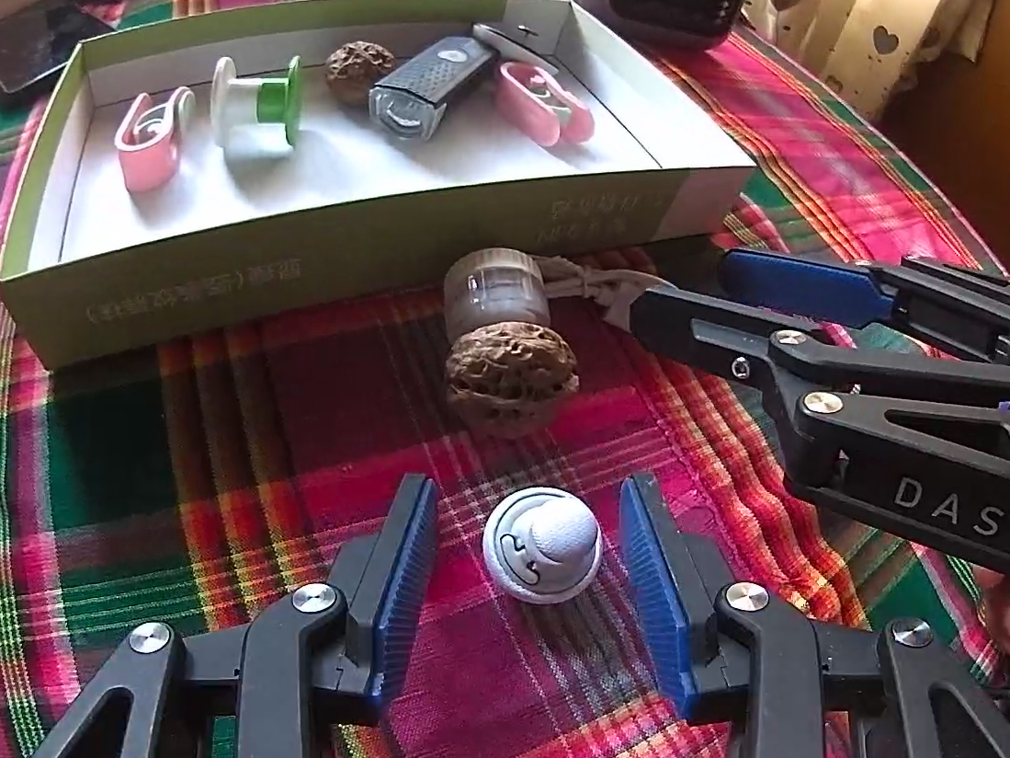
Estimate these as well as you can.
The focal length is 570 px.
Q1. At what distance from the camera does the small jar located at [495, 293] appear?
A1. Around 139 mm.

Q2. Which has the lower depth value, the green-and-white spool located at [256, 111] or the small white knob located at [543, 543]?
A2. The small white knob.

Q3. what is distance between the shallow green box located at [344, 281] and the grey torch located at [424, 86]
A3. Around 90 mm.

